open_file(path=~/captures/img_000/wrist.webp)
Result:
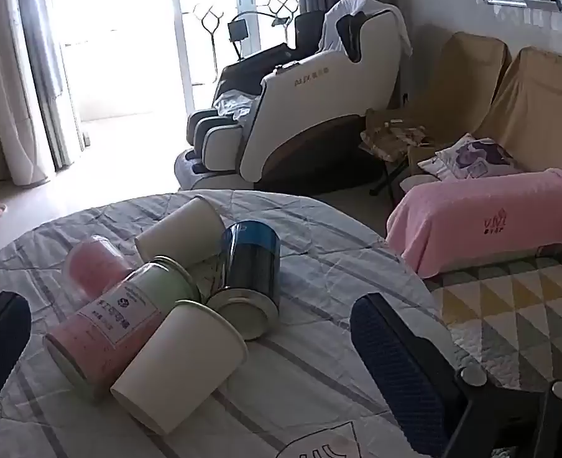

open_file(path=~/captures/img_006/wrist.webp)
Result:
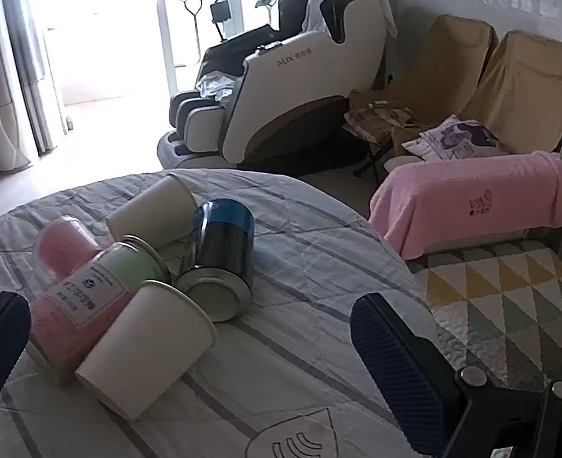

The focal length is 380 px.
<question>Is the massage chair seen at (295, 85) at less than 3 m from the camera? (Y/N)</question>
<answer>Y</answer>
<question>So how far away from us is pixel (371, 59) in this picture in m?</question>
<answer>1.91 m</answer>
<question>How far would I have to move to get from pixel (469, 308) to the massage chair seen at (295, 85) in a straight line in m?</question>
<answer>1.31 m</answer>
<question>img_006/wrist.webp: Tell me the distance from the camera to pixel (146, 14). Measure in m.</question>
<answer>2.55 m</answer>
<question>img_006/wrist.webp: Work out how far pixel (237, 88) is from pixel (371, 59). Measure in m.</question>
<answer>0.80 m</answer>
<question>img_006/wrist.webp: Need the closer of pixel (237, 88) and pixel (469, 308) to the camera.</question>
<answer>pixel (469, 308)</answer>
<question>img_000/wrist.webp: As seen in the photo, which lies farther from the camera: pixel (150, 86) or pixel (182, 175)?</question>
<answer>pixel (150, 86)</answer>
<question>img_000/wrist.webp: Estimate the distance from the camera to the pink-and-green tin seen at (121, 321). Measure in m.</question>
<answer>0.27 m</answer>
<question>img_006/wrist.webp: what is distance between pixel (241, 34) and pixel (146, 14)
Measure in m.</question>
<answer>1.07 m</answer>
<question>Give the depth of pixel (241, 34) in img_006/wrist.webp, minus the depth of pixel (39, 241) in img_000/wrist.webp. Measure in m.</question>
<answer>1.62 m</answer>
